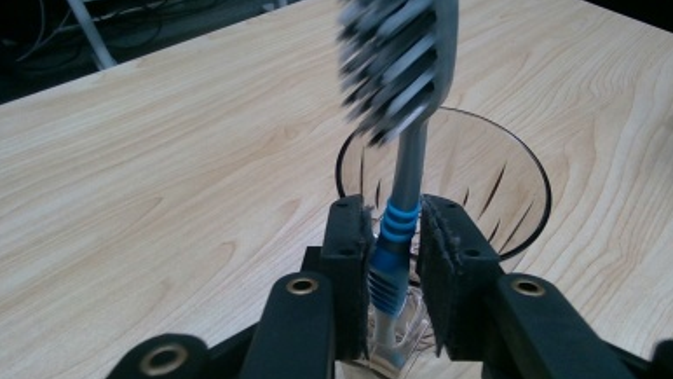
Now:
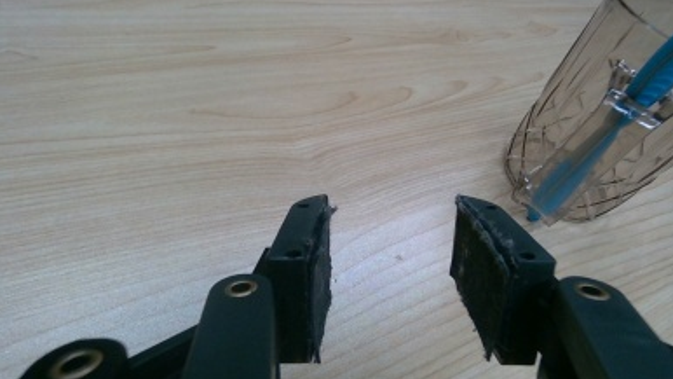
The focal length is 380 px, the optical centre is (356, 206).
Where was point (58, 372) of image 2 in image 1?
on the gripper
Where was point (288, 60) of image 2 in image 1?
[87, 267]
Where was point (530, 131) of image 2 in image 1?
hidden
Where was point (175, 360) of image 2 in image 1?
on the gripper
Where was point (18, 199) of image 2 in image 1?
out of view
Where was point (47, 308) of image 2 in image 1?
out of view
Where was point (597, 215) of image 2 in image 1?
hidden
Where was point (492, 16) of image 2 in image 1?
[325, 86]
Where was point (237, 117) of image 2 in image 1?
out of view
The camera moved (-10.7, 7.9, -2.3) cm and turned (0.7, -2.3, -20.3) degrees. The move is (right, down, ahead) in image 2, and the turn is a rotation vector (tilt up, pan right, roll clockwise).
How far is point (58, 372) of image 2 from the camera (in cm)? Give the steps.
Same point in image 1: it moves with the camera, so can't triangulate
Depth by eye ≈ 5.3 cm
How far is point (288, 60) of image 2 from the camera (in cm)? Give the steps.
Same point in image 1: (87, 267)
Lens distortion: small
Corrected for the turn = (87, 267) rotated by (-0.7, 2.3, 20.3) degrees = (104, 178)
Shift in x = 104 - 288 = -184 px
Pixels from centre = 104 - 356 = -252 px
Depth = (focal length * move right - pixels from centre * move ahead) / shift = (380 * (-10.7) - (-252) * (-2.3)) / (-184) = (-4066 - 579.6) / (-184) = -4645.6 / (-184) = 25.2 cm
